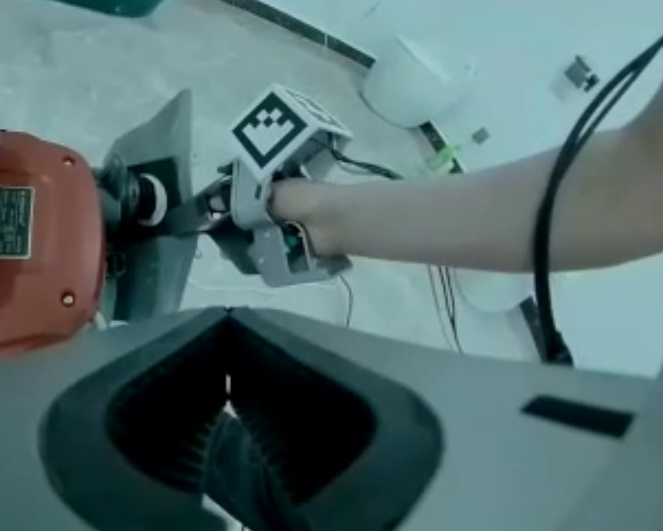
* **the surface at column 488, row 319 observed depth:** 1.719 meters
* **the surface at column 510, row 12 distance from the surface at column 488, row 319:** 1.859 meters
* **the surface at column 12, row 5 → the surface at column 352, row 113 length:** 1.662 meters
